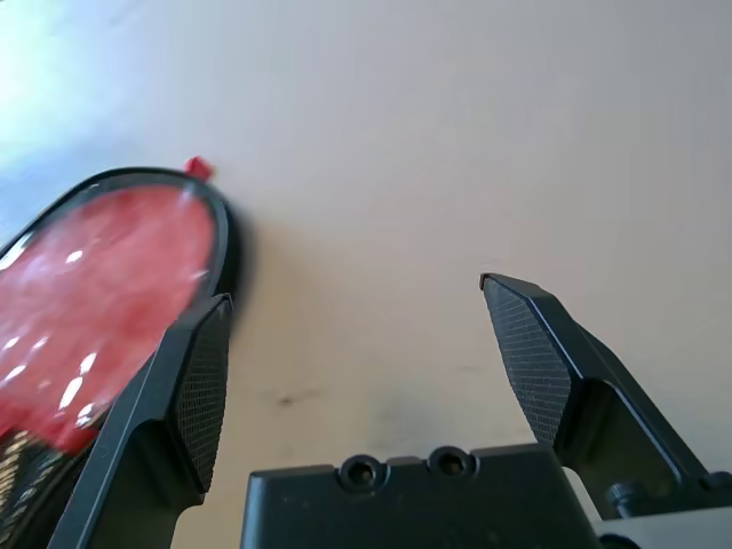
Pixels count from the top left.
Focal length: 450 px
Input: From where this photo was taken, how far away is the point at x=98, y=331? Report lengths in millimeters.
Output: Roughly 253 millimeters
Input: I want to know how far the point at x=98, y=331 is from the point at x=450, y=461. Report lengths in millimeters.
Output: Roughly 247 millimeters
Input: How far is the point at x=450, y=461 from me, looking through this camera? Report lengths in millimeters.
Output: Roughly 66 millimeters
Input: How far are the point at x=180, y=424 and the point at x=300, y=426 from each other? Report lengths in millimeters.
Output: Roughly 131 millimeters
Input: Depth comparison between the point at x=229, y=267 and the point at x=300, y=426: which is farther?
Output: The point at x=229, y=267
Input: What's the distance to the point at x=287, y=382 from the camera position? Report lengths in millimeters.
Output: Roughly 220 millimeters
Input: The point at x=180, y=424 vs the point at x=618, y=313: is the first one nearer the camera? (Y/N)
Output: Y
Input: From the point at x=287, y=382, how far is the point at x=229, y=267? Report lengths in millimeters.
Output: Roughly 74 millimeters
